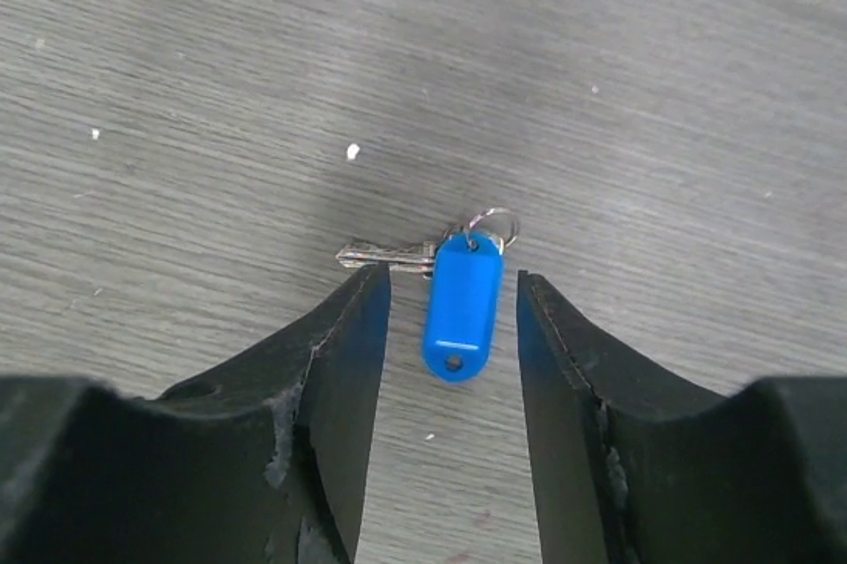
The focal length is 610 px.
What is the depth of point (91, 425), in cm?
3.6
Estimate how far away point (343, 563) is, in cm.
9.7
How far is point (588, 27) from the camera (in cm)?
19.8
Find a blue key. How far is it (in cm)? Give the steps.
Pixel: (467, 275)
Edge pixels: (452, 380), (474, 231)
Size in the image = √((474 − 452)² + (380 − 231)²) = 151 px
True size ≈ 4.8 cm
Depth = focal length × true size ÷ size in the image = 610 × 4.8 ÷ 151 = 19.4 cm
